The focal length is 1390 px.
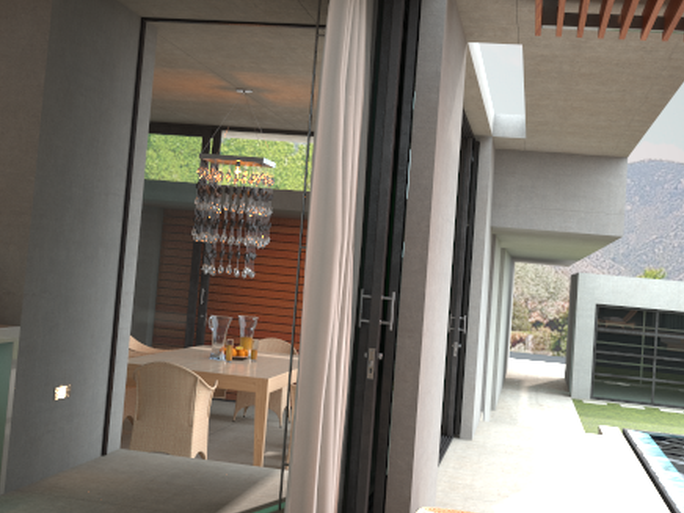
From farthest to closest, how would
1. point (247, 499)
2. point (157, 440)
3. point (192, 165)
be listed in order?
point (192, 165) > point (157, 440) > point (247, 499)

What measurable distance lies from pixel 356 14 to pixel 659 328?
2644cm

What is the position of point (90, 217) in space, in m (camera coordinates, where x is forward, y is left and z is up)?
(8.53, 1.56, 0.24)

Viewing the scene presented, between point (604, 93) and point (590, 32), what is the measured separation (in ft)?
8.96

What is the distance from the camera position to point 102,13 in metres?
8.40

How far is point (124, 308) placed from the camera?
373 inches

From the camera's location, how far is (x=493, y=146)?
1605 cm

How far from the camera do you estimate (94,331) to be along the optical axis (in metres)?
8.84

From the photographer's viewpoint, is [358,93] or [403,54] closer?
[358,93]

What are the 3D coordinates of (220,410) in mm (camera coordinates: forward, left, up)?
(15483, 1349, -1688)

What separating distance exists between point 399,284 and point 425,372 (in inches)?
24.5

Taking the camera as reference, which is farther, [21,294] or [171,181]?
[171,181]

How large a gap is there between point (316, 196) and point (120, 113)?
9.38 feet

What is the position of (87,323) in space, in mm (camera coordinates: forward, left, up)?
(8656, 1595, -427)

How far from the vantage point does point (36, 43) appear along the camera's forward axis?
751 centimetres

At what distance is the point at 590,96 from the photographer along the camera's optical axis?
38.2 feet

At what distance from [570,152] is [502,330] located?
1279 cm

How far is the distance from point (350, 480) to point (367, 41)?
224cm

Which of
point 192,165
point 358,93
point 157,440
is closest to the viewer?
point 358,93

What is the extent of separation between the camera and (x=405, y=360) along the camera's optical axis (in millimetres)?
7213

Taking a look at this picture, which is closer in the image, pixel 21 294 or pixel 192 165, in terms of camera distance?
pixel 21 294

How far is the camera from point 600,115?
1284cm

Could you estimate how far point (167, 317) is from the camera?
16.6m
